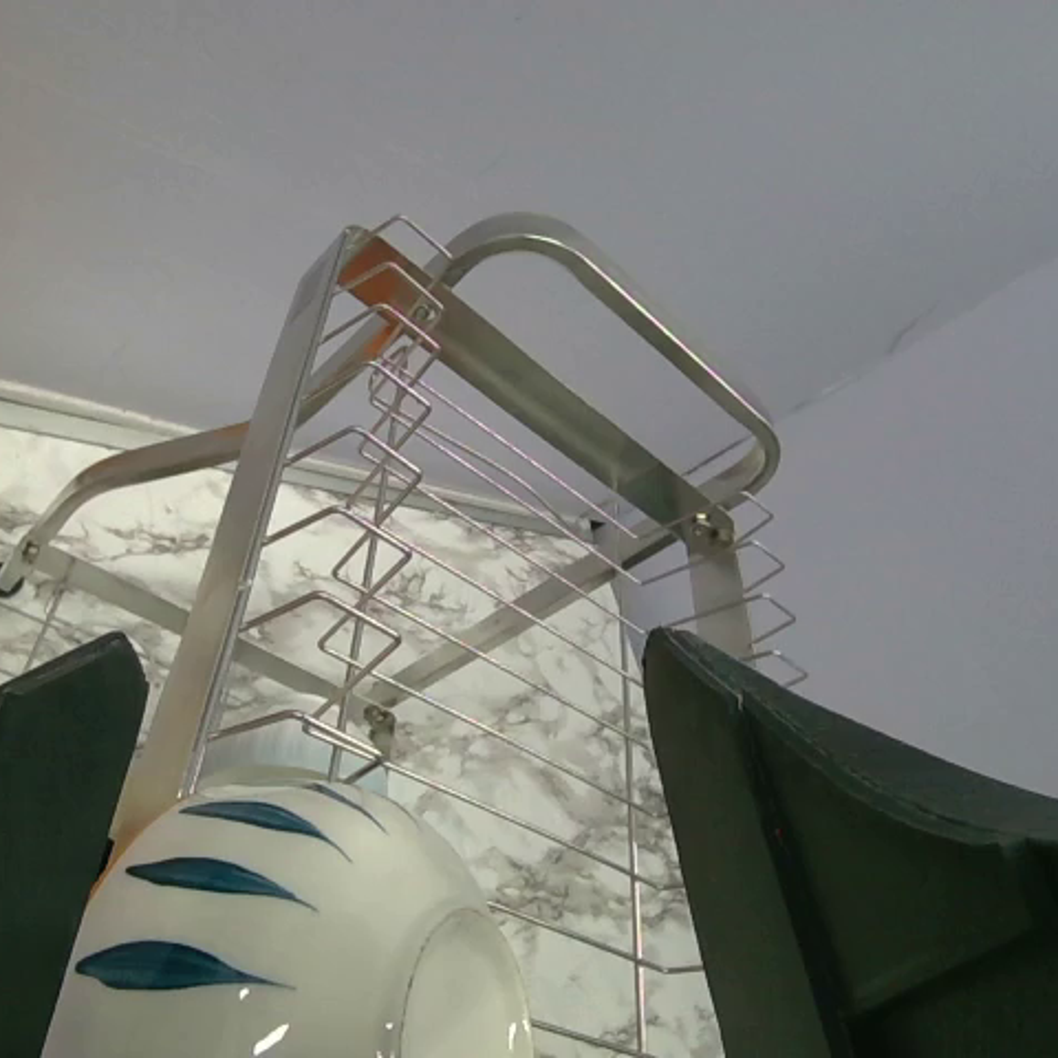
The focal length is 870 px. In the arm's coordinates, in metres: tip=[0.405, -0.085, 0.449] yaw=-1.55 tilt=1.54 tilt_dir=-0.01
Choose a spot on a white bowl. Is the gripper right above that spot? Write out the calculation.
White bowl: at (276, 920)
Spot straight below the gripper: (204, 769)
Error right in the picture ≈ -0.001 m
Error up in the picture ≈ -0.039 m
Picture right, in the arm's axes = (cos(yaw), sin(yaw)) = (cos(-1.55), sin(-1.55)) = (0.021, -1.000)
Picture up, in the arm's axes = (-sin(yaw), cos(yaw)) = (1.000, 0.021)
Move = error right · picture right + error up · picture up = -0.001 · (0.021, -1.000) + (-0.039) · (1.000, 0.021) = (-0.039, 0.000) m
Goal = tip + move = (0.405, -0.085) + (-0.039, 0.000) = (0.366, -0.085) m
Length of the move = √((-0.039)² + 0.000²) = 0.039 m
Lined up (within 0.02 m)? 0.039 ≥ 0.02, so no
